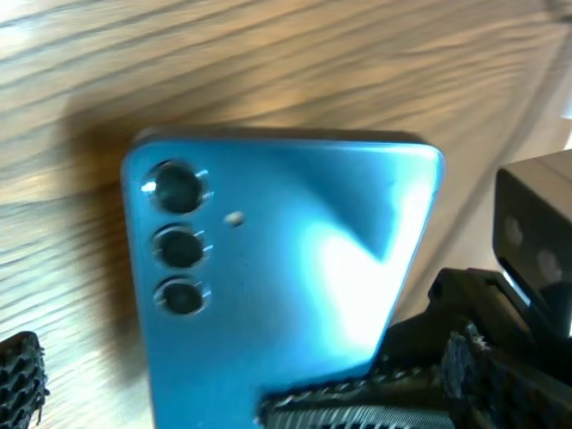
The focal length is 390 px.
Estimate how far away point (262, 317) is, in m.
0.11
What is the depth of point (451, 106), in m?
0.26
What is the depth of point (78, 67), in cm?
10.9
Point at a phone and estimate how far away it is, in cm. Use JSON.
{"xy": [278, 213], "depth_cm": 9.6}
